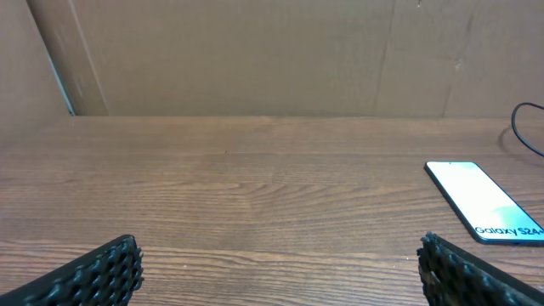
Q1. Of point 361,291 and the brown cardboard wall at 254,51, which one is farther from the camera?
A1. The brown cardboard wall at 254,51.

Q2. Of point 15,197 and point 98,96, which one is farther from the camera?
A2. Point 98,96.

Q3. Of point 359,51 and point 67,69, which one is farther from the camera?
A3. Point 67,69.

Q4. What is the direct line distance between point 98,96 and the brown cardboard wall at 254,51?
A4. 15.9 inches.

